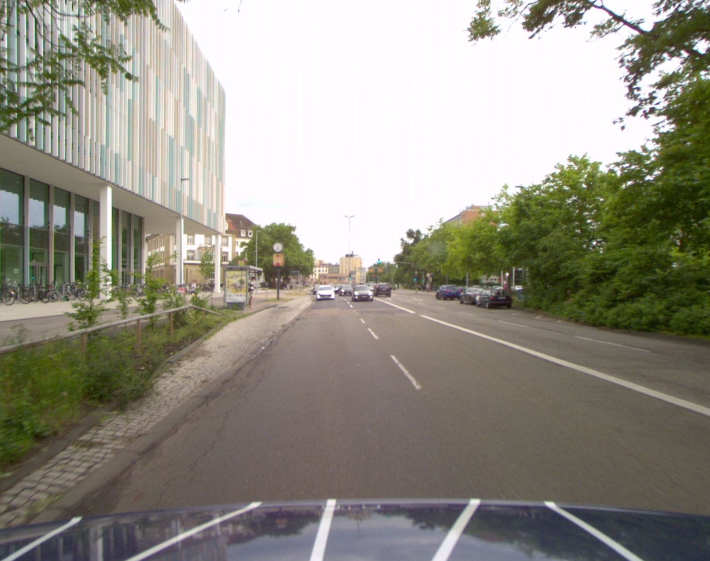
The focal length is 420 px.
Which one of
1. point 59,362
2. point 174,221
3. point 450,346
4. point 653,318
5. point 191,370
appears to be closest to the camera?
point 59,362

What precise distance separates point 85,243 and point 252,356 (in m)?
30.3

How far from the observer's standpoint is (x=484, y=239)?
47390mm

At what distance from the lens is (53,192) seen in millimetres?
28693

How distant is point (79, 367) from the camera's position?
5471 mm

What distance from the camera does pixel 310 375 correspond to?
775 centimetres

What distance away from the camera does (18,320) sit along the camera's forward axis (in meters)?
14.9

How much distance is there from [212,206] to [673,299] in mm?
47344

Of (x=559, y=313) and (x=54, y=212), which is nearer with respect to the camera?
(x=559, y=313)

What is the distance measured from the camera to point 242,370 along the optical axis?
27.7 ft

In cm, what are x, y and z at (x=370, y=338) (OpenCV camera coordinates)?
(43, 179, 1305)

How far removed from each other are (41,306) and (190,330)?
41.3 feet

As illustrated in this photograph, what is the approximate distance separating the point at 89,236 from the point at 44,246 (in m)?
5.12

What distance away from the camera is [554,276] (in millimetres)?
23979

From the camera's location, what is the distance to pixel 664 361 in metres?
9.61

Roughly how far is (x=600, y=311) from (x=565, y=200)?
2002 centimetres

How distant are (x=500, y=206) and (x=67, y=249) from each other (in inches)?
1638

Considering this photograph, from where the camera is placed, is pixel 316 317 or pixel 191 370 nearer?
pixel 191 370

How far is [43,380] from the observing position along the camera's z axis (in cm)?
490

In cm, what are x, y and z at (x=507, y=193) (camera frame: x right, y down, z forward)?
(1716, -982, 4957)

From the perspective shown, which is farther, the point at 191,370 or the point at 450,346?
the point at 450,346

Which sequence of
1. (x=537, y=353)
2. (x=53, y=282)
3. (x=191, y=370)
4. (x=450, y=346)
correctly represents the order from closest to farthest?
(x=191, y=370) < (x=537, y=353) < (x=450, y=346) < (x=53, y=282)

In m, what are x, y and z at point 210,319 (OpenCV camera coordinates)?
(-5.93, 1.62, 16.97)
